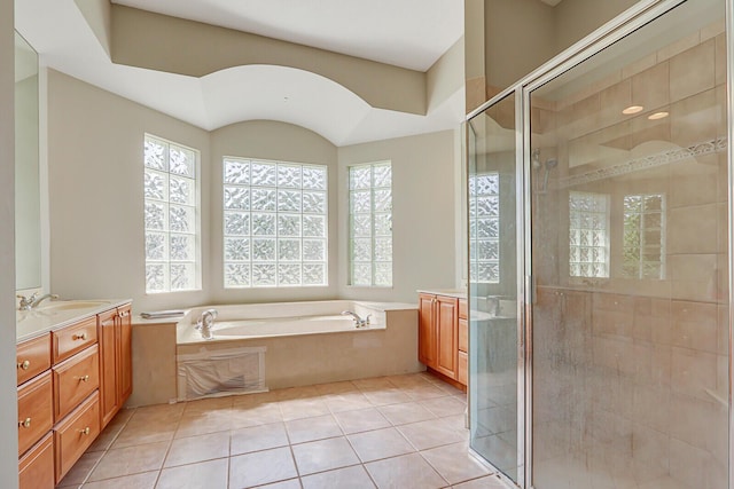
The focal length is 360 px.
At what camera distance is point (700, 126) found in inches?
55.4

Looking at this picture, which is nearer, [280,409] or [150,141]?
[280,409]

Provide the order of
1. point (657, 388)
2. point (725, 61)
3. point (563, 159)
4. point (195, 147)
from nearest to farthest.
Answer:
point (725, 61)
point (657, 388)
point (563, 159)
point (195, 147)

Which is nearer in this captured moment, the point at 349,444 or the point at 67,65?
the point at 349,444

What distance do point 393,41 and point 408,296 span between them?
8.38 ft

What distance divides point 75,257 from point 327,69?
102 inches

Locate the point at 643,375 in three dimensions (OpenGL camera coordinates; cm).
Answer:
(125, -59, -161)

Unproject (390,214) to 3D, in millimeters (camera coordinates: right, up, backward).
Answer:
(281, 356, -4250)

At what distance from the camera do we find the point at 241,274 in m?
4.25

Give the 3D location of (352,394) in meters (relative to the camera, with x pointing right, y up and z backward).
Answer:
(-0.12, -1.23, -2.91)

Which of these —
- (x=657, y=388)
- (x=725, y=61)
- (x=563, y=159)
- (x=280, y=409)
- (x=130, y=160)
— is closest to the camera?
(x=725, y=61)

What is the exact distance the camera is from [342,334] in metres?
3.22

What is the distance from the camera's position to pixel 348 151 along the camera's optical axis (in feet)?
14.9

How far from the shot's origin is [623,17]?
1.31 metres

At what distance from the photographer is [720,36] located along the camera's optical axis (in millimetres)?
1244

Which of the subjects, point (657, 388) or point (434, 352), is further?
point (434, 352)

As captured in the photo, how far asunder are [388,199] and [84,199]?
291cm

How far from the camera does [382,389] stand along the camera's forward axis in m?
3.01

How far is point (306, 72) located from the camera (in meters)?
3.11

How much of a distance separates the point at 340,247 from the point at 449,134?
1.90 meters

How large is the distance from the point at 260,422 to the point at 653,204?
2573 millimetres

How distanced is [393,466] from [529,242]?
138cm

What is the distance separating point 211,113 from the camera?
366 cm
